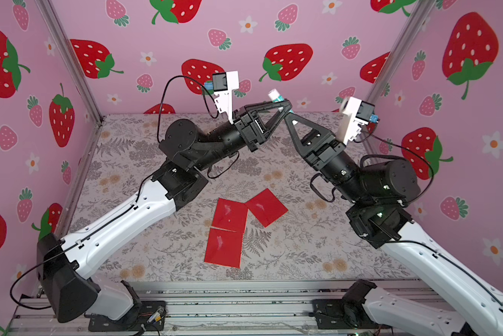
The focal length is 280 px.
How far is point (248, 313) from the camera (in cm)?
76.6
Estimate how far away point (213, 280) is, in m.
0.818
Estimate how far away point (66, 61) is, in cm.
100.9
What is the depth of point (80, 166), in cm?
112.9
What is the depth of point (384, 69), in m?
1.070
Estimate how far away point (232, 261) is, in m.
0.850
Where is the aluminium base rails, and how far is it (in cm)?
(208, 318), 76.4 cm
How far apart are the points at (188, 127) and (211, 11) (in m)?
0.632
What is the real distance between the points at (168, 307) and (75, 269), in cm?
48.4
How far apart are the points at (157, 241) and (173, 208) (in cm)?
45.7
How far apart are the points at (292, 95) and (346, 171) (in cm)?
75.2
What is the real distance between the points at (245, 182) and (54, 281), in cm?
72.4
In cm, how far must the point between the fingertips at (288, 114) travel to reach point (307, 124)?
4.0
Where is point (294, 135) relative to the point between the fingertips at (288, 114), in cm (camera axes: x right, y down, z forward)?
0.8, 3.8, -1.2
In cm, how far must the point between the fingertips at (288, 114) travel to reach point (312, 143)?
6.8
